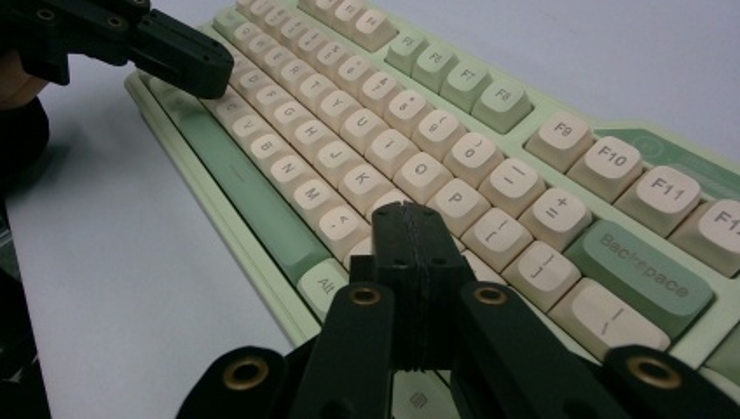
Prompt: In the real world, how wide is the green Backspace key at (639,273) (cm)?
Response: 1.7 cm, roughly.

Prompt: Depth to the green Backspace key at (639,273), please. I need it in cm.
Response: 11.1 cm from the camera.

